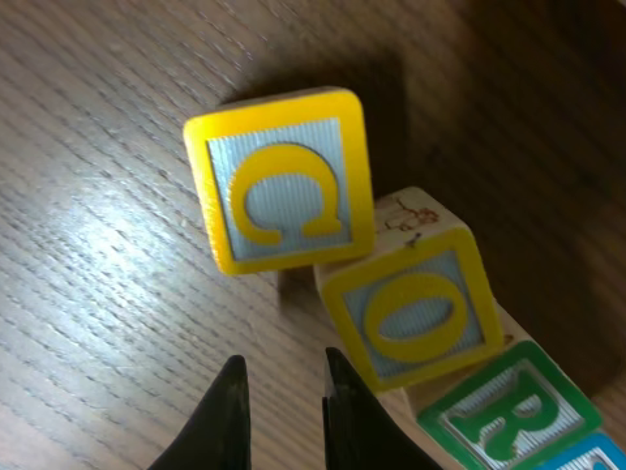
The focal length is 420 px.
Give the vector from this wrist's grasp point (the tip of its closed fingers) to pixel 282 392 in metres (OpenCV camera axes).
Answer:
(0.000, 0.012, 0.031)

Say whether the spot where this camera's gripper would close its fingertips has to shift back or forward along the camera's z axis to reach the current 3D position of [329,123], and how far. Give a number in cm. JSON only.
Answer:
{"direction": "back", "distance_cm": 2.4}

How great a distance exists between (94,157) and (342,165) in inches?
2.51

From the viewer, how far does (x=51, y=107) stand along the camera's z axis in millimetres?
94

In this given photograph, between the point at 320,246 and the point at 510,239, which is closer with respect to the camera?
the point at 320,246

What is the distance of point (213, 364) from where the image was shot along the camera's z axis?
12.1 centimetres

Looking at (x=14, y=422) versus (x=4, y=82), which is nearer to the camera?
(x=4, y=82)

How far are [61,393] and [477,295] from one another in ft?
0.389

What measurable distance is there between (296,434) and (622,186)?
4.40 inches

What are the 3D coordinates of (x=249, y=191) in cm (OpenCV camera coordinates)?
(-1.1, -0.8, 7.3)

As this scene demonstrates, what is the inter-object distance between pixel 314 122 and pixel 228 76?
3.6cm

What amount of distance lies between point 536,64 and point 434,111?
2.4 centimetres

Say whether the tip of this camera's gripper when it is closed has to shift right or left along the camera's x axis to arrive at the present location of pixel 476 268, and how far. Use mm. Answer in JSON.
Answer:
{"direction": "right", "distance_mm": 39}

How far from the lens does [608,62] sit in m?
0.101

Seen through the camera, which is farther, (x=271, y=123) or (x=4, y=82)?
(x=4, y=82)

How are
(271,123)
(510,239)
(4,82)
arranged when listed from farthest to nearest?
(510,239) → (4,82) → (271,123)

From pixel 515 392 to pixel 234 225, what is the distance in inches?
2.66

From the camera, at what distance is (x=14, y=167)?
3.84 inches

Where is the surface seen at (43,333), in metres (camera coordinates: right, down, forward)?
(-0.077, 0.028, 0.113)

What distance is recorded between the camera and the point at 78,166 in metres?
0.099

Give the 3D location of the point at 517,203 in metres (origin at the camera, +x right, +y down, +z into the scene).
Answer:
(0.051, -0.008, 0.111)

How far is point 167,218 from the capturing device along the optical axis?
105 mm

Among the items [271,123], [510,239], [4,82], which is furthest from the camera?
[510,239]

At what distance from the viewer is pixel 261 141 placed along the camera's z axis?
0.071 metres

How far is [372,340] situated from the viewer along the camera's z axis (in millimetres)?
85

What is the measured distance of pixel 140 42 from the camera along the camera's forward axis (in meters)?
0.091

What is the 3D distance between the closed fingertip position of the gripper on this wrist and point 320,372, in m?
0.032
